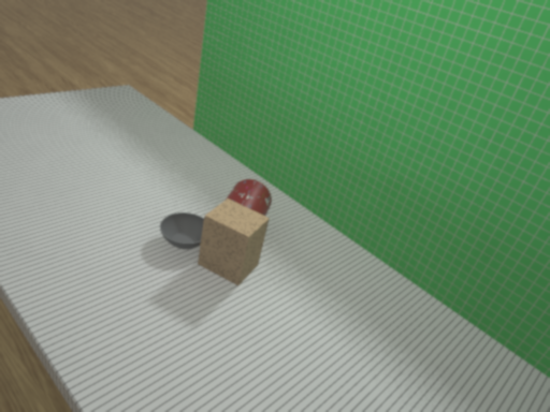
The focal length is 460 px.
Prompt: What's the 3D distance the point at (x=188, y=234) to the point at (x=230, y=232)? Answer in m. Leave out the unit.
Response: 0.133

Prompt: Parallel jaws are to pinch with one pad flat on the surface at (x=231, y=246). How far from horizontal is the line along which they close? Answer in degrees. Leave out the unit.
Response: 0

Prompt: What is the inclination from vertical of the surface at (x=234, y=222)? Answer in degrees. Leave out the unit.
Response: 89

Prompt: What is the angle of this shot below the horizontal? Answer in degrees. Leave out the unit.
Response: 33

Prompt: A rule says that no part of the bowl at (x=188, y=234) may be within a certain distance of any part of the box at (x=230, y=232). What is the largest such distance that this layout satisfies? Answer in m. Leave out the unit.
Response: 0.006

